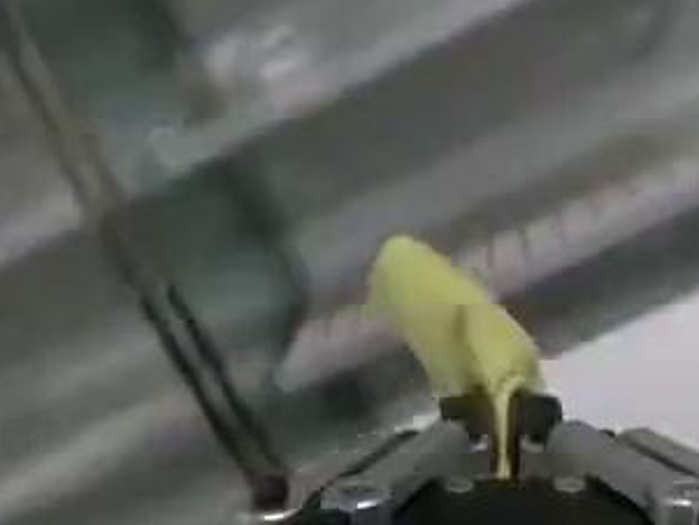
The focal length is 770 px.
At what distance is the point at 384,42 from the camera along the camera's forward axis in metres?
1.017

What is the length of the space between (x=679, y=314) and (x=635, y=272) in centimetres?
85.0

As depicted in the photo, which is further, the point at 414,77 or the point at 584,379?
the point at 414,77

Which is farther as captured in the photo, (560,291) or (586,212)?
(560,291)

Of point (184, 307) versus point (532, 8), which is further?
point (532, 8)

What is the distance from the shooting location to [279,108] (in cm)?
105.8

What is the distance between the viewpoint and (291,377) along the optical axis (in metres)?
1.162

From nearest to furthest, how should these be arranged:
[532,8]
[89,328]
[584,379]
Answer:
[584,379], [532,8], [89,328]

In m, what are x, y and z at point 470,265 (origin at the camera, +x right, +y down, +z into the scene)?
(0.189, 0.005, 1.173)

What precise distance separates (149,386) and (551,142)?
851 millimetres

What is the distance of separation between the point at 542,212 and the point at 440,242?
7.80 inches

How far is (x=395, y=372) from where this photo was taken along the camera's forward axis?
4.960 feet

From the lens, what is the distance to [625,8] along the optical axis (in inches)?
51.04

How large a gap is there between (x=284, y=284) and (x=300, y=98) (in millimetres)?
509

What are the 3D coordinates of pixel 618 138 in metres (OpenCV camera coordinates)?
(0.493, -0.227, 1.343)

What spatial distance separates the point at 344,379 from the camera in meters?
1.505

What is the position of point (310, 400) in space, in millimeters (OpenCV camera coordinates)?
(-69, 261, 1496)

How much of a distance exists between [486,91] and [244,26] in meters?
0.450

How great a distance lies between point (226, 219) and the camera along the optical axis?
1.444 m

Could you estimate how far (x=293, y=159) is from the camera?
1444 millimetres

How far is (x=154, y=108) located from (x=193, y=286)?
13.09 inches

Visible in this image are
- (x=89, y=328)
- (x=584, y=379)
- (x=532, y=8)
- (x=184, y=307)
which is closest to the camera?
(x=584, y=379)

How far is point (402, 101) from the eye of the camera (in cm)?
139.1
